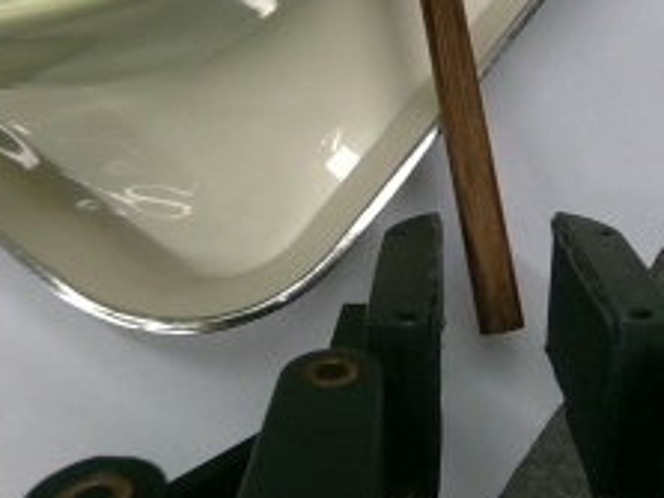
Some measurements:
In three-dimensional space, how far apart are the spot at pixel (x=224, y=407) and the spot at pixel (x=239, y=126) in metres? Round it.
0.05 m

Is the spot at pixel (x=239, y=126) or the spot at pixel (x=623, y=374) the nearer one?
the spot at pixel (x=623, y=374)

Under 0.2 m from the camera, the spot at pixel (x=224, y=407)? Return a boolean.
true

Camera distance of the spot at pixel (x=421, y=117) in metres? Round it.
0.12 m

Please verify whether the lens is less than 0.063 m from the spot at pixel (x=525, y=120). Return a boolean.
false

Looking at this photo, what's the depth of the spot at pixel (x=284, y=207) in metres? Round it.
0.12 m

